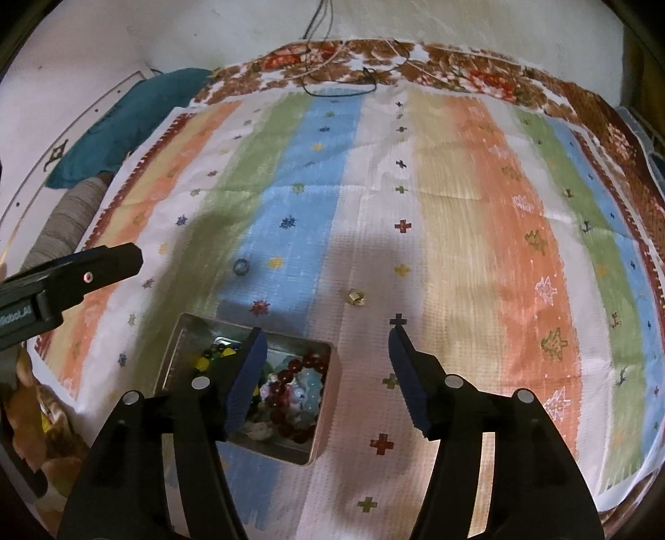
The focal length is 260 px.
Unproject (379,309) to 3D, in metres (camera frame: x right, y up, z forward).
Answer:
(0.046, -0.037, 0.244)

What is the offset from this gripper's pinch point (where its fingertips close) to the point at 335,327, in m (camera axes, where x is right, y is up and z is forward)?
(0.002, -0.018, 0.114)

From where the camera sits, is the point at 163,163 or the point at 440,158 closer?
the point at 440,158

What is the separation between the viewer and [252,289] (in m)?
0.28

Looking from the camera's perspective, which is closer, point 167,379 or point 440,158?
point 167,379

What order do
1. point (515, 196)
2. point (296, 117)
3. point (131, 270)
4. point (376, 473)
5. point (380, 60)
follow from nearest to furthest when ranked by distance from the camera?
point (131, 270) → point (376, 473) → point (515, 196) → point (296, 117) → point (380, 60)

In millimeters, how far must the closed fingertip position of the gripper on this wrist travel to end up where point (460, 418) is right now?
79

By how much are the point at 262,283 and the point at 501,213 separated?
0.32m

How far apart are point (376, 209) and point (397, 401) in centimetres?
21.8

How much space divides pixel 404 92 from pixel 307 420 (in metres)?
0.63

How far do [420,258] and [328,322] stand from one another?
0.390 feet

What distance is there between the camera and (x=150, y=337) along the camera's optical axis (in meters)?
0.25

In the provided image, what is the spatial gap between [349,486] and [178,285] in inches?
11.73

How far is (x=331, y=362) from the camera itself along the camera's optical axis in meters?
0.17

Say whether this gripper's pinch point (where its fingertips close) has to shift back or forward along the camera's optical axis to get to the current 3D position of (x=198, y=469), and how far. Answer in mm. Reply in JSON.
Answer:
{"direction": "back", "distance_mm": 88}

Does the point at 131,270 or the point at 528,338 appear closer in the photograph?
the point at 131,270

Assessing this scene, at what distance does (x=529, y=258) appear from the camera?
9.65 inches

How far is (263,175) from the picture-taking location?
0.38 m

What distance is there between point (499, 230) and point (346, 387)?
258 mm

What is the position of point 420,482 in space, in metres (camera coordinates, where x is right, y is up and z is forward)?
(0.075, -0.177, 0.151)

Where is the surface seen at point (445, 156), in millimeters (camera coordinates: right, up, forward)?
(180, 182, 347)

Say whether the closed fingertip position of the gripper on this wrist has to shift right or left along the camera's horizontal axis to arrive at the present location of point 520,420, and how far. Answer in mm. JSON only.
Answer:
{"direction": "right", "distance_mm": 57}

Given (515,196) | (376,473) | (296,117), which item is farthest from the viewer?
(296,117)

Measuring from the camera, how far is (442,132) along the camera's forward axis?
0.39 m

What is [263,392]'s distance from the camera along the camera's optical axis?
0.675 ft

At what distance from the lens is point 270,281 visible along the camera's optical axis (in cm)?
27.9

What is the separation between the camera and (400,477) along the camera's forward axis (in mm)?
156
